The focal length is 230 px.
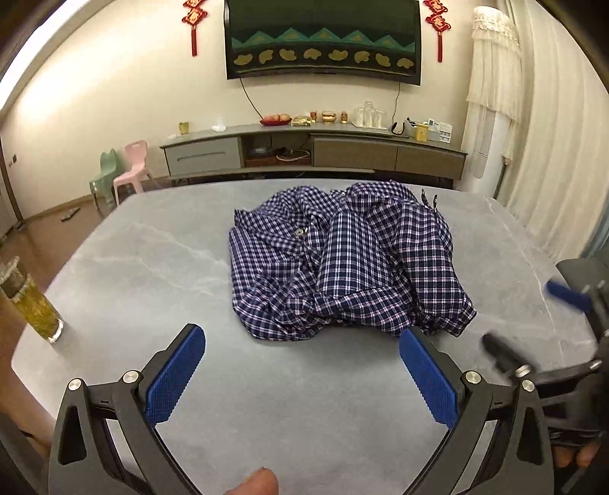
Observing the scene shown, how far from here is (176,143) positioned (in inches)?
53.66

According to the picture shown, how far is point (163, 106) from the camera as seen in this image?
1.396m

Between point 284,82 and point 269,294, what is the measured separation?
5.509 ft

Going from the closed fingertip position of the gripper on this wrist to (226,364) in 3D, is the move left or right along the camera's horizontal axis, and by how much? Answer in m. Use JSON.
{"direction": "left", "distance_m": 0.088}

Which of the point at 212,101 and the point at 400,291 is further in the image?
the point at 212,101

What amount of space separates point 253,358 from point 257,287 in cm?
9.4

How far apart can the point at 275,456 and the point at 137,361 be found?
8.24 inches

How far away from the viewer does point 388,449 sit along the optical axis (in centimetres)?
16.6

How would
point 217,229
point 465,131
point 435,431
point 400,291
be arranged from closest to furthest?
point 435,431
point 400,291
point 217,229
point 465,131

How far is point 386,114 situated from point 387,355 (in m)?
1.785

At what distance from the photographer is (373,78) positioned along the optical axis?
128.1 centimetres

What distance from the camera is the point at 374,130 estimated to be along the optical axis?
54.98 inches

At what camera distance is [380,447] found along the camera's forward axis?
0.169 m

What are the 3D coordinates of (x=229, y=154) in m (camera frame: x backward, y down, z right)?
(-1.429, -0.701, -0.486)

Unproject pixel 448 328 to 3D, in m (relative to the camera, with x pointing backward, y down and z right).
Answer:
(-0.228, 0.082, 0.172)

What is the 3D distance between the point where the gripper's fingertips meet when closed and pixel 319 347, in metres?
0.153

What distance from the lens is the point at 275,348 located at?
26.3 cm

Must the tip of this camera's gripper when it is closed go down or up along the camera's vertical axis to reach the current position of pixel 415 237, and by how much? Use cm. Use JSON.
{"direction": "up", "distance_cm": 6.0}

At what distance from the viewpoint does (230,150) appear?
1410 millimetres

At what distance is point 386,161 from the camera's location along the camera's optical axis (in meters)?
1.417

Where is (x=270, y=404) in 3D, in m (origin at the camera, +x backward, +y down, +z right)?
(-0.213, 0.154, -0.033)

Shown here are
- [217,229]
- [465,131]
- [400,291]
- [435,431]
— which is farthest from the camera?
[465,131]

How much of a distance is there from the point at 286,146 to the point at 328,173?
1.173 ft

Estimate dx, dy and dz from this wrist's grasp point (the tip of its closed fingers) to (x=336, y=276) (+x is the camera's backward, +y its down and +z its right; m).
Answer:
(-0.111, -0.016, 0.036)

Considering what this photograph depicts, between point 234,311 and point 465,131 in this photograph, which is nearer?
point 234,311

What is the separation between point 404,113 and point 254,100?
1.140 meters

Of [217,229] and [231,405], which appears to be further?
[217,229]
